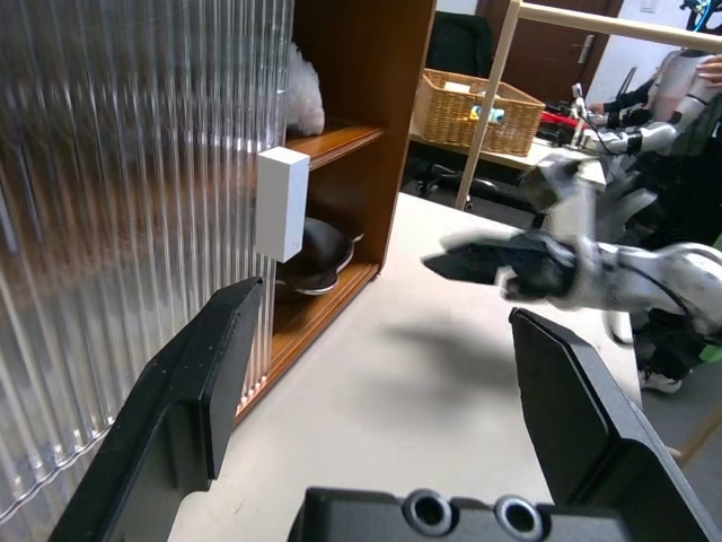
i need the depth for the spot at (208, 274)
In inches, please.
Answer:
Roughly 8.5 in.
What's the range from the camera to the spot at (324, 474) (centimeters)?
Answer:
Roughly 29.0 cm.
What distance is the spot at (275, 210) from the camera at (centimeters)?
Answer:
Roughly 22.9 cm.
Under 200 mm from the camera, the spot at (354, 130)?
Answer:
No.
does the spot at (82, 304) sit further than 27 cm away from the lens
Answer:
No.
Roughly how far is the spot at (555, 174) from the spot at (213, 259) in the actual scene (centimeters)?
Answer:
Roughly 30.7 cm.
